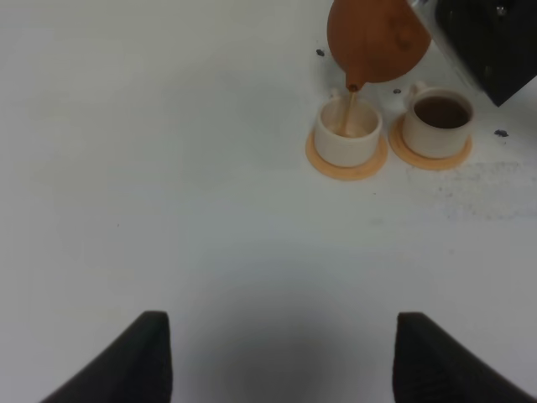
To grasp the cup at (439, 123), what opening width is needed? 0.055m
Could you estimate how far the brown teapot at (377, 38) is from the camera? 0.361m
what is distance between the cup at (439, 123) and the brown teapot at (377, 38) 0.128m
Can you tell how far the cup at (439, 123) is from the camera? 0.455m
